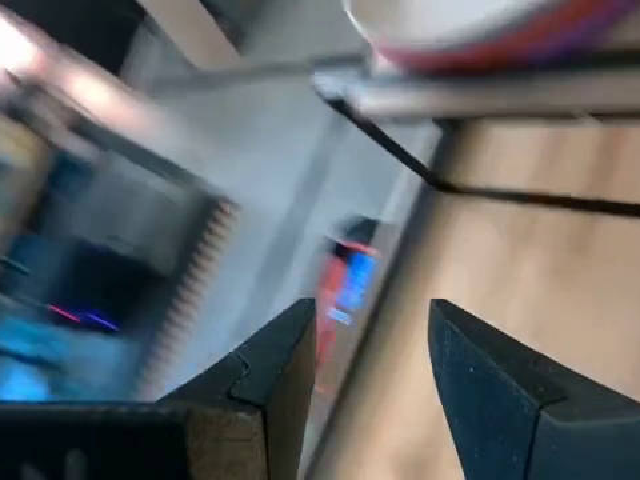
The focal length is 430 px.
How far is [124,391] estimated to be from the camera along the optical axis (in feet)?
8.600

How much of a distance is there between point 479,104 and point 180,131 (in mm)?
3673

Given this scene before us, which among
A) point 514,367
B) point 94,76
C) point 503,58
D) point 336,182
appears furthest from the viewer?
point 94,76

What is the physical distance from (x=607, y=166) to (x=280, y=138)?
7.438 ft

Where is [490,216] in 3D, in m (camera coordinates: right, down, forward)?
(0.152, -0.021, 0.378)

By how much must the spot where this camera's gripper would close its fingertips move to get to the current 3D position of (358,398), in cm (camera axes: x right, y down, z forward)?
(2.1, 12.6, 28.8)

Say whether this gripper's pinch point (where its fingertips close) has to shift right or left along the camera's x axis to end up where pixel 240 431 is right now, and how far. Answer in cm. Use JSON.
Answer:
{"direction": "left", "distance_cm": 2.3}

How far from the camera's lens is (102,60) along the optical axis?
3610mm

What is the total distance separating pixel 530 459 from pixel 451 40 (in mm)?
194

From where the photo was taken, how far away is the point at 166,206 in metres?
3.150

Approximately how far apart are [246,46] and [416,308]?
342.5cm

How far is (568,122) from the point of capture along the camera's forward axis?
210 millimetres

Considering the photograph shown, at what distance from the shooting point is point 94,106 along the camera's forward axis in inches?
139.99

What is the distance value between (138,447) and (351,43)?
2550 mm

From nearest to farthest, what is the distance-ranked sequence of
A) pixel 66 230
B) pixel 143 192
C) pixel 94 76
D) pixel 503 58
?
pixel 503 58, pixel 66 230, pixel 143 192, pixel 94 76

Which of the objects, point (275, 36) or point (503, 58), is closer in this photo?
point (503, 58)

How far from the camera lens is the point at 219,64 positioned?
345.8 centimetres

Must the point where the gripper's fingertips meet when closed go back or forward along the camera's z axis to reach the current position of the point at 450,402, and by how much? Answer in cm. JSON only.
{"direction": "back", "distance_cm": 2.0}

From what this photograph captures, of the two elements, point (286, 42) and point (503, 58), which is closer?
point (503, 58)

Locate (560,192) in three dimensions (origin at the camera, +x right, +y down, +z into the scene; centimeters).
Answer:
(19.5, -3.8, 34.0)

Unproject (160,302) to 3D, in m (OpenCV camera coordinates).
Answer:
(-0.990, 0.387, 2.731)

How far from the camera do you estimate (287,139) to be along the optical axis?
2430mm

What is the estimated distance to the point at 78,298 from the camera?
257.7cm

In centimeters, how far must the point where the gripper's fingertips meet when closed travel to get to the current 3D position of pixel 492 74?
16.8

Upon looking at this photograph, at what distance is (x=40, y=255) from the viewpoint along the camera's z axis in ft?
9.349

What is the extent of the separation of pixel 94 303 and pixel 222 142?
1.306 meters

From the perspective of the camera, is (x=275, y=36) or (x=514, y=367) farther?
(x=275, y=36)
